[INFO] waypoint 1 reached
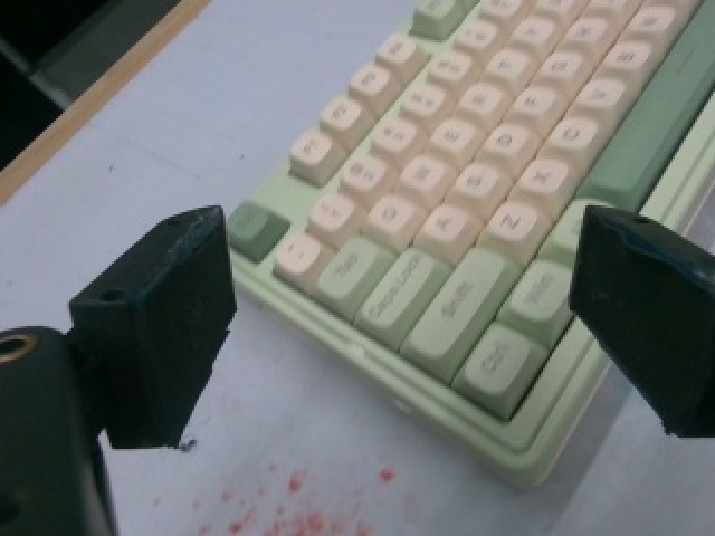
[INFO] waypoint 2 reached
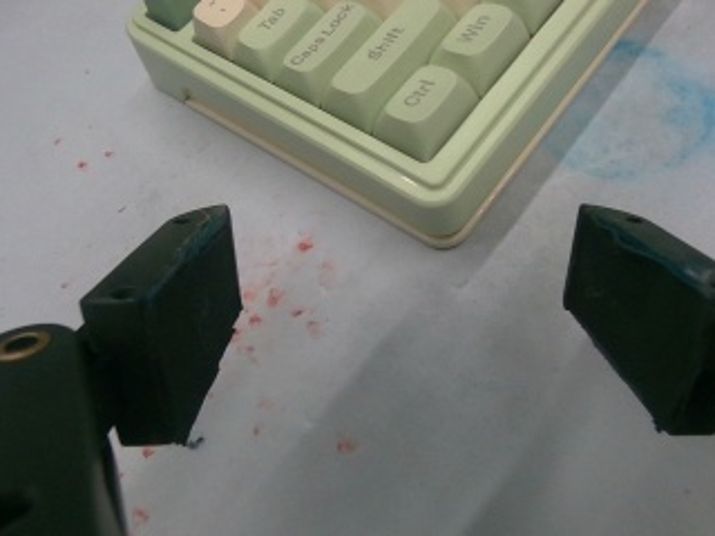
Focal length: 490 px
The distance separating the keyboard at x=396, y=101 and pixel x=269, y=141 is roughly 2.2 inches.
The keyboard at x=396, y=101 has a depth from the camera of 4.7 inches.
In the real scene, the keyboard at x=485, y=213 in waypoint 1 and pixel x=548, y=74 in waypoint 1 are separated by 2.4 inches, point to point.
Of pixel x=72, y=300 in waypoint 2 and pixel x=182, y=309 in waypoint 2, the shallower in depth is pixel x=182, y=309 in waypoint 2.
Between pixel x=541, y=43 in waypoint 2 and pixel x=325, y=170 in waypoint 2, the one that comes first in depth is pixel x=541, y=43 in waypoint 2.
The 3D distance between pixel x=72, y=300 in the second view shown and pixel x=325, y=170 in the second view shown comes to 3.8 inches.
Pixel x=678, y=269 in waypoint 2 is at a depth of 2.9 inches.
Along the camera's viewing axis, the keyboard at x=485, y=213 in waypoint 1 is 6.1 inches out.
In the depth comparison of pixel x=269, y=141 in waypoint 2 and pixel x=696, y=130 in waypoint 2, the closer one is pixel x=696, y=130 in waypoint 2.
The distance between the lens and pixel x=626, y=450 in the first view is 5.1 inches.
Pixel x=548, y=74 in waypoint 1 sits 6.7 inches from the camera.
